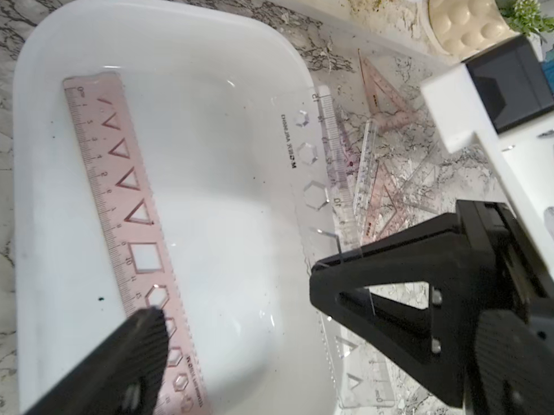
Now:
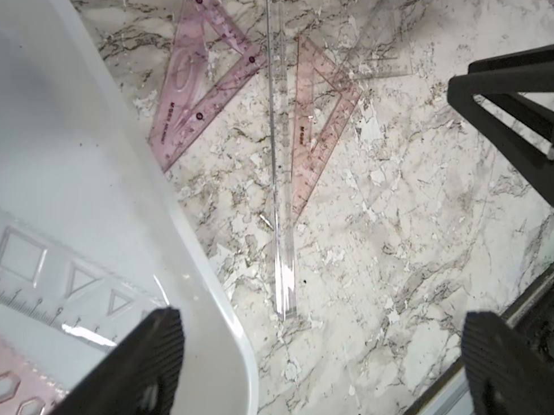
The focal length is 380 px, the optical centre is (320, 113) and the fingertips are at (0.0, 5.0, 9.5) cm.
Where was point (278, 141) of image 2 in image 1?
[355, 226]
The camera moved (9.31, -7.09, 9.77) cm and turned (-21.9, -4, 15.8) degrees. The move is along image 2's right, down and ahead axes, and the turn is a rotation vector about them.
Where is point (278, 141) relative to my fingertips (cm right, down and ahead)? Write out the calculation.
Same point in image 1: (355, 226)
Lens distortion: small
Without the rotation = (355, 226) rotated by (21.9, 4, -15.8) degrees = (389, 63)
Disparity in x = 389 − 278 = 111 px
Pixels from centre = 389 − 320 = 69 px
Depth = (focal length × move right − pixels from centre × move ahead) / disparity = (380 × 9.31 − 69 × 9.77) / 111 = (3537.8 − 674.13) / 111 = 2863.67 / 111 = 25.8 cm
Right of the camera = (x − centre x) × depth / focal length = (278 − 320) × 25.8 / 380 = -2.9 cm
Down from the camera = (y − centre y) × depth / focal length = (141 − 113) × 25.8 / 380 = 1.9 cm
Offset = (right, down, depth) − fingertips = (-2.9, 1.9, 25.8) − (0.0, 5.0, 9.5) = (-2.9, -3.1, 16.3) cm
Is that point where the fingertips would close? no
